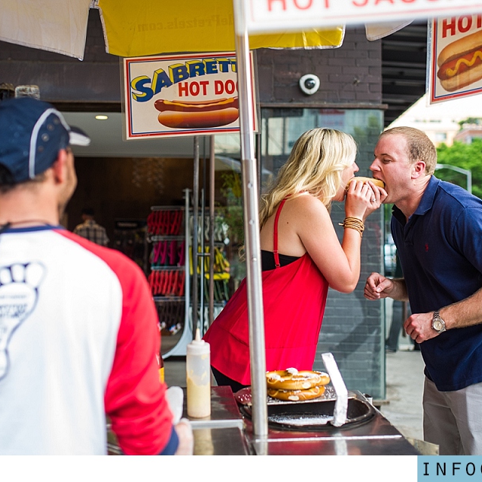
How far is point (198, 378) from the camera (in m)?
2.14
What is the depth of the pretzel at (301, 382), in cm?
241.0
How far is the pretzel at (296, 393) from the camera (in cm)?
234.8
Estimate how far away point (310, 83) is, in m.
6.06
